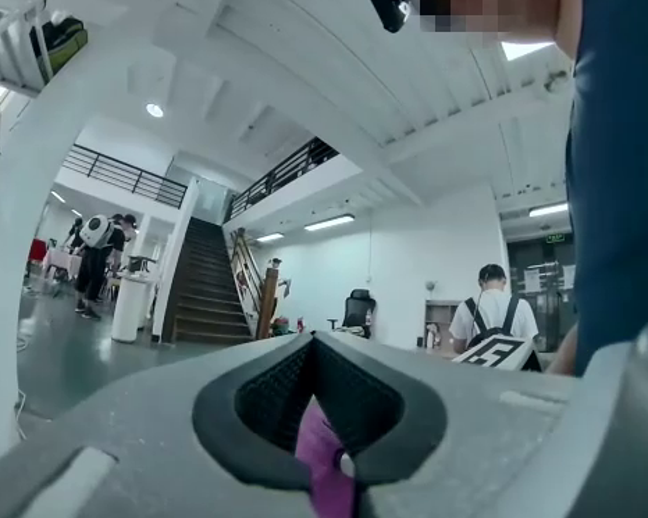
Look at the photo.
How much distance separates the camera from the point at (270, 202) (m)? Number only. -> 4.05
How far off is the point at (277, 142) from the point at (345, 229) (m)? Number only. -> 4.68
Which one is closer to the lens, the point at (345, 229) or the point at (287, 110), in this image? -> point at (287, 110)
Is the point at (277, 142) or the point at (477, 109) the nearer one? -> point at (477, 109)
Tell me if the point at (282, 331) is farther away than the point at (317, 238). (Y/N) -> N
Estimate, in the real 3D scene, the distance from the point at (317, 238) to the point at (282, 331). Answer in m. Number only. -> 2.13
